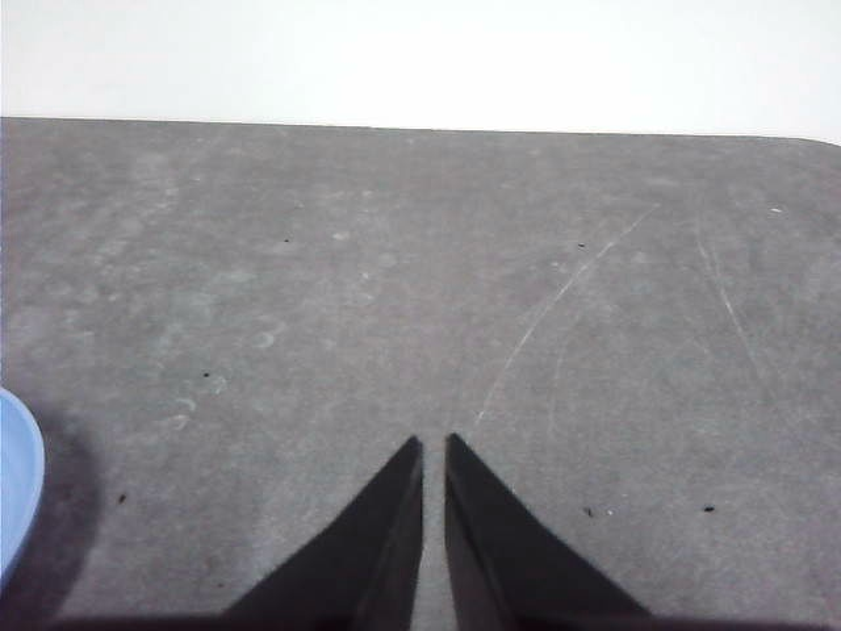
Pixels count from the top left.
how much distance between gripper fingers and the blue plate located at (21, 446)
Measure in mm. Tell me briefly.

Around 208 mm to the blue plate.

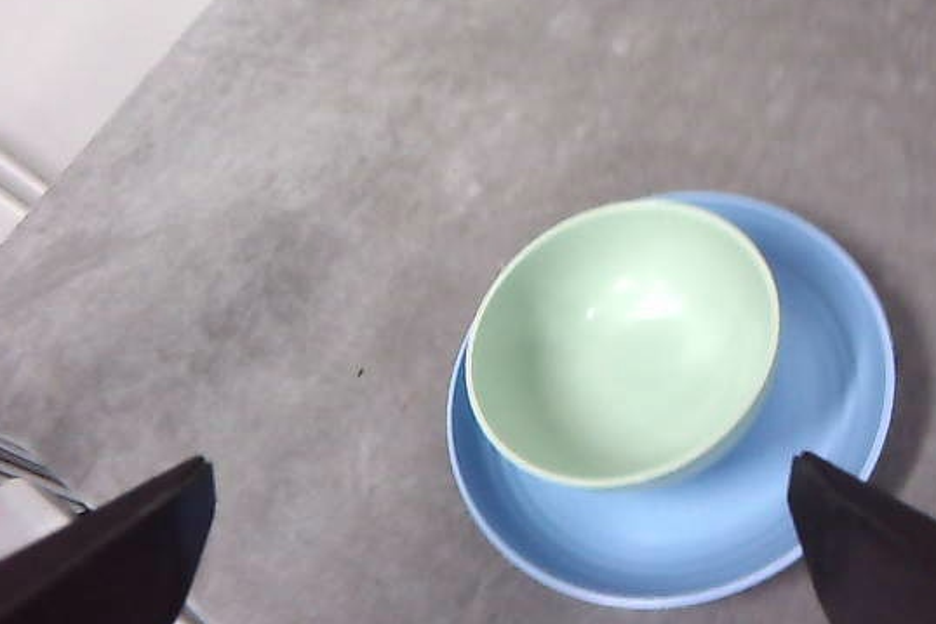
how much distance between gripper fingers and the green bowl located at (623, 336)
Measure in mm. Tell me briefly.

Around 272 mm to the green bowl.

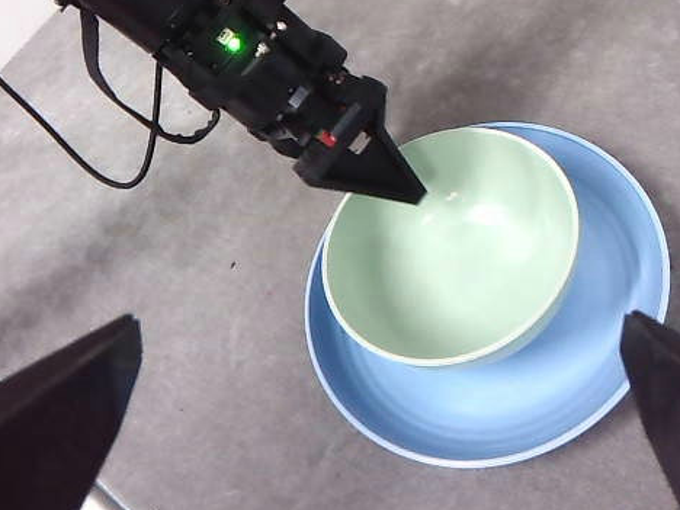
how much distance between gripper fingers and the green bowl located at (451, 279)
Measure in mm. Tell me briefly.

Around 254 mm to the green bowl.

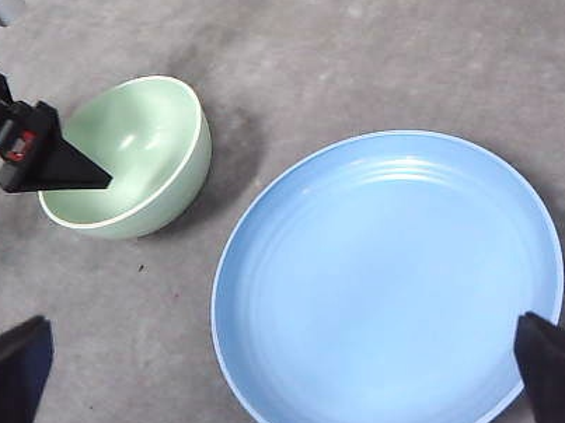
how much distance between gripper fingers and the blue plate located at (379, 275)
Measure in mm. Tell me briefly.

Around 257 mm to the blue plate.

